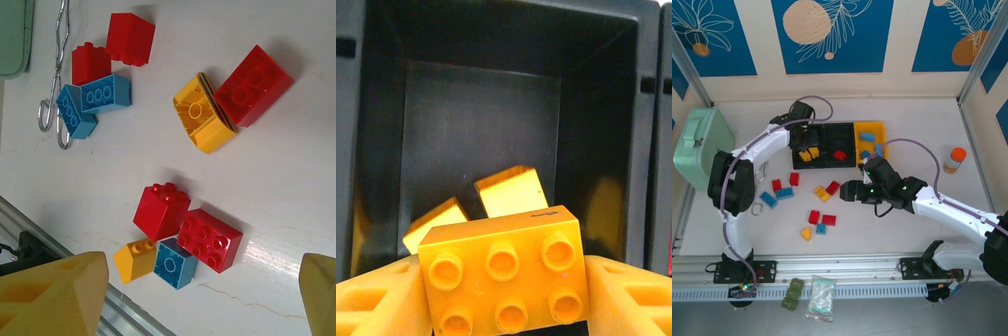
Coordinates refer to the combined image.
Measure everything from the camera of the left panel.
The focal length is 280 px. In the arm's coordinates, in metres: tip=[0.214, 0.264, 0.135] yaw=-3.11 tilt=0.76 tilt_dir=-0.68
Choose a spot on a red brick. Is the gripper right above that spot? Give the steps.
Red brick: at (254, 84)
Spot straight below the gripper: (305, 216)
Gap right in the image ≈ -0.029 m
Gap up in the image ≈ 0.092 m
Image right, in the arm's axes = (cos(yaw), sin(yaw)) = (cos(-3.11), sin(-3.11)) = (-1.000, -0.032)
Image up, in the arm's axes = (-sin(yaw), cos(yaw)) = (0.032, -1.000)
Move = gap right * image right + gap up * image up = -0.029 * (-1.000, -0.032) + 0.092 * (0.032, -1.000) = (0.032, -0.091) m
Goal = tip + move = (0.214, 0.264) + (0.032, -0.091) = (0.246, 0.173) m
Length of the move = sqrt(0.032^2 + (-0.091)^2) = 0.096 m
Lined up (within 0.02 m)? 0.096 >= 0.02, so no
